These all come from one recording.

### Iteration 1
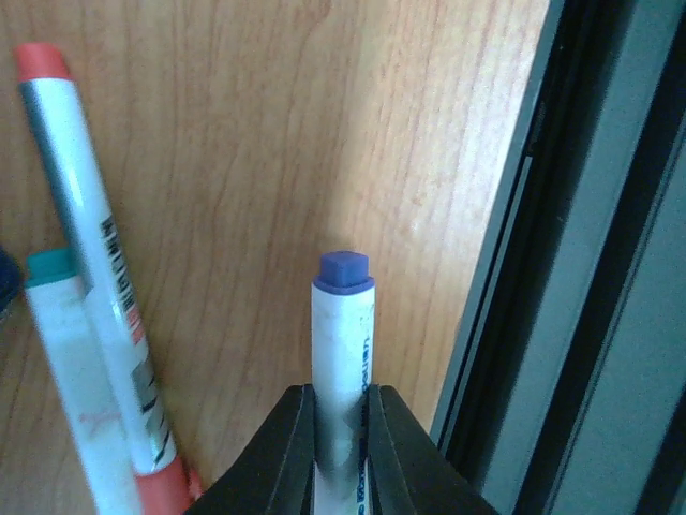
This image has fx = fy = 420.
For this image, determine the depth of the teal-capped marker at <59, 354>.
About 9.5 cm from the camera.
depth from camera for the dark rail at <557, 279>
About 9.5 cm.

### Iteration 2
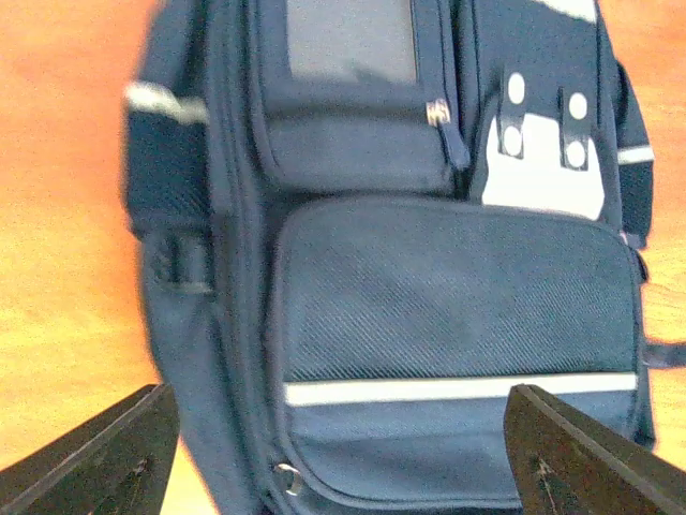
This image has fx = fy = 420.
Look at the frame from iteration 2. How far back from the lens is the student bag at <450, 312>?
Depth: 22.5 cm.
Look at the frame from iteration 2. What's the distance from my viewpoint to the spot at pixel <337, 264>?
Maybe 21.4 cm.
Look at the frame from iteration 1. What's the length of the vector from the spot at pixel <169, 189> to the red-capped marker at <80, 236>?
Roughly 2.2 cm in a straight line.
